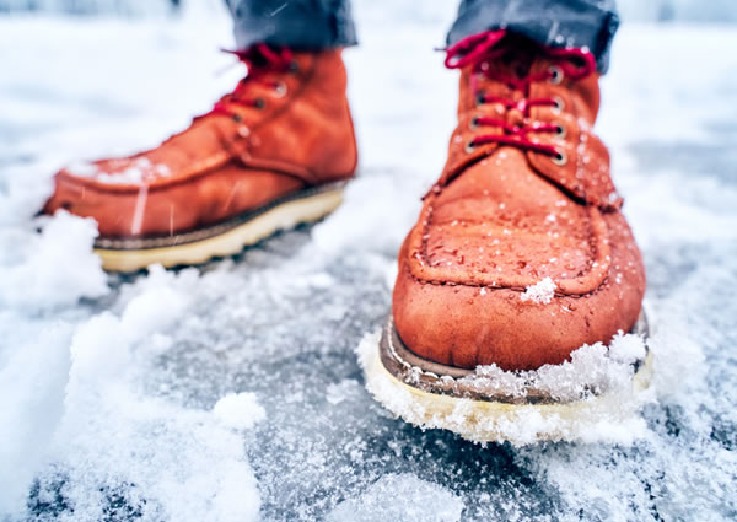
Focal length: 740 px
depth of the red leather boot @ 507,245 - 31.6 centimetres.
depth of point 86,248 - 40.9 centimetres.
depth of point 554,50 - 37.2 centimetres.
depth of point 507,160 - 35.4 centimetres.
